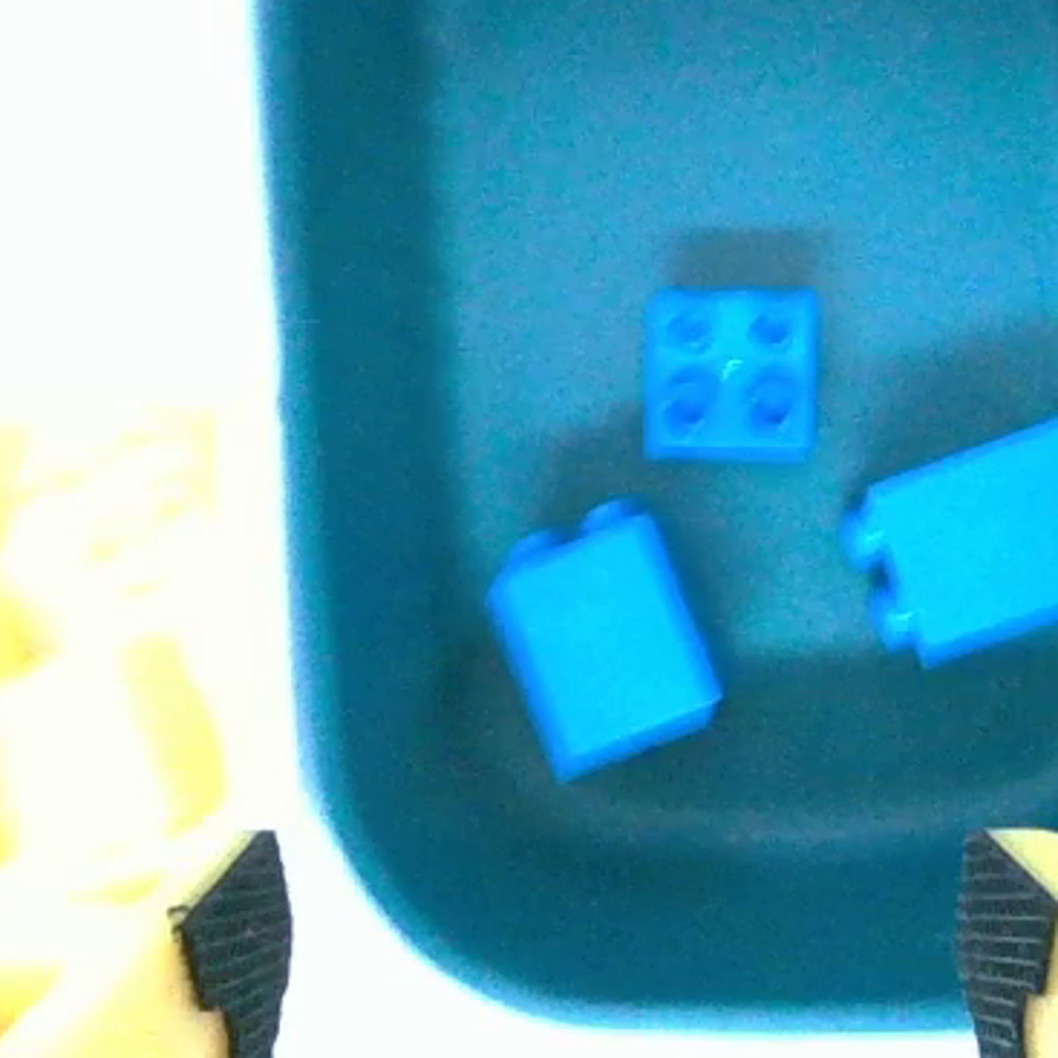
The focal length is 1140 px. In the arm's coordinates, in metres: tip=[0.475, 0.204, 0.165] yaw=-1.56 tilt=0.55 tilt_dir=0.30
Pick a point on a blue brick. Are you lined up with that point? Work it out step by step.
Blue brick: at (730, 353)
Spot straight below the gripper: (744, 678)
Gap right in the image: about 0.000 m
Gap up in the image: about 0.066 m
Image right, in the arm's axes = (cos(yaw), sin(yaw)) = (cos(-1.56), sin(-1.56)) = (0.011, -1.000)
Image up, in the arm's axes = (-sin(yaw), cos(yaw)) = (1.000, 0.011)
Move = gap right * image right + gap up * image up = 0.000 * (0.011, -1.000) + 0.066 * (1.000, 0.011) = (0.066, 0.001) m
Target = tip + move = (0.475, 0.204) + (0.066, 0.001) = (0.541, 0.205) m
Length of the move = sqrt(0.066^2 + 0.001^2) = 0.066 m
Lined up (within 0.02 m)? 0.066 >= 0.02, so no
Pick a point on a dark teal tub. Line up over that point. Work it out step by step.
Dark teal tub: at (898, 36)
Spot straight below the gripper: (744, 678)
Gap right in the image: about 0.035 m
Gap up in the image: about 0.138 m
Image right, in the arm's axes = (cos(yaw), sin(yaw)) = (cos(-1.56), sin(-1.56)) = (0.011, -1.000)
Image up, in the arm's axes = (-sin(yaw), cos(yaw)) = (1.000, 0.011)
Move = gap right * image right + gap up * image up = 0.035 * (0.011, -1.000) + 0.138 * (1.000, 0.011) = (0.138, -0.033) m
Target = tip + move = (0.475, 0.204) + (0.138, -0.033) = (0.613, 0.171) m
Length of the move = sqrt(0.138^2 + (-0.033)^2) = 0.142 m
Lined up before the move (within 0.02 m)? 0.142 >= 0.02, so no
